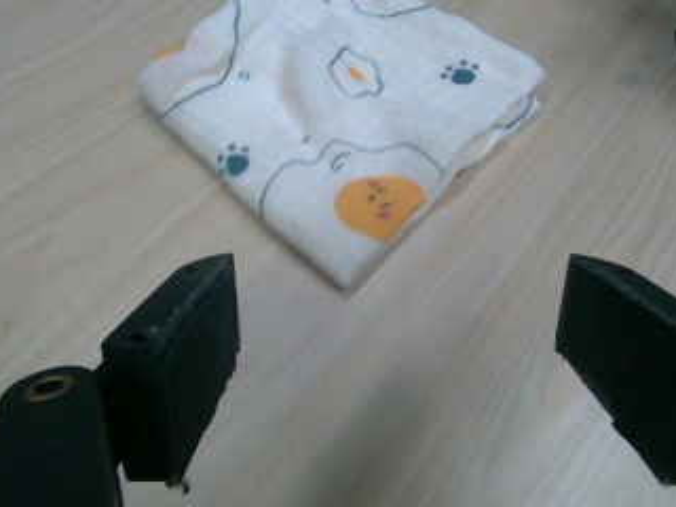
Prompt: Can you see the folded cloth?
Response: yes

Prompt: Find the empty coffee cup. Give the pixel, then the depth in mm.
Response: no empty coffee cup in this image

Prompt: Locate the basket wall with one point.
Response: basket wall not visible

Prompt: From this vantage point, how far off is pixel [531, 267] in mm?
Response: 179 millimetres

